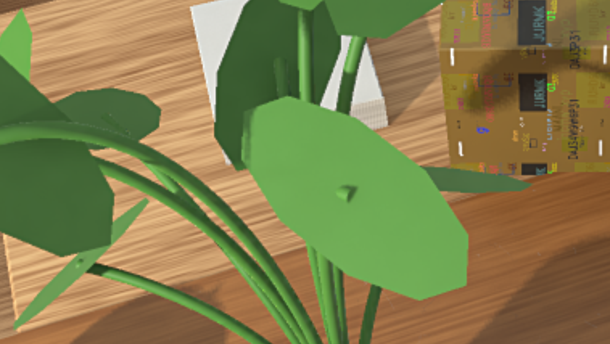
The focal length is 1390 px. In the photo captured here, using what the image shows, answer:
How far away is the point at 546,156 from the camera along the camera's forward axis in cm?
65.3

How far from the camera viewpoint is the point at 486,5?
24.06 inches

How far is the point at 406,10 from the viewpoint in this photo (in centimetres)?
35.3

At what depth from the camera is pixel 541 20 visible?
0.602 metres

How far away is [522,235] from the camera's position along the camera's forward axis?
64.4cm
